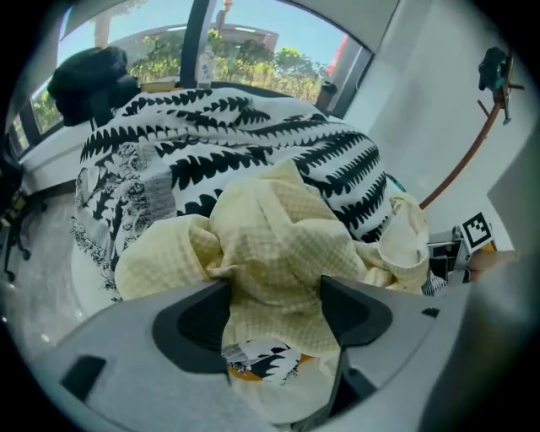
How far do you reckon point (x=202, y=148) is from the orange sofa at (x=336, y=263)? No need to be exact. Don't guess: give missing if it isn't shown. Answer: missing
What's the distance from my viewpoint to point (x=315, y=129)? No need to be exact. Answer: 10 inches.
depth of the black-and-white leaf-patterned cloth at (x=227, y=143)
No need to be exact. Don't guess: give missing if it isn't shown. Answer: 8 inches.
